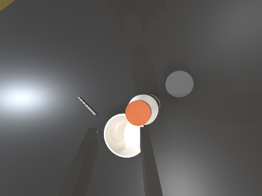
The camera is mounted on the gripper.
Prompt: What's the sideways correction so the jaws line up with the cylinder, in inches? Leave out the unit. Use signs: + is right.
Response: +3.6

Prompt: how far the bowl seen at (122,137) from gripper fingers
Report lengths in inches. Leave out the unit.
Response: 7.2

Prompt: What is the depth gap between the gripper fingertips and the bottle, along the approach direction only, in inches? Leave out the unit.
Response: 2.2

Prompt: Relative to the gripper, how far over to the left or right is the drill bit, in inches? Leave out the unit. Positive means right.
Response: -3.1

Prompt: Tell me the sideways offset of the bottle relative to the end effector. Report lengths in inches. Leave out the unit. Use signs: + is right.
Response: +0.9

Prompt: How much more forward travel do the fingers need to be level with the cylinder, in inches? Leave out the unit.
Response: 5.4

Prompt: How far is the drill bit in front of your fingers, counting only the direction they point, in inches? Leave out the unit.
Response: 7.2

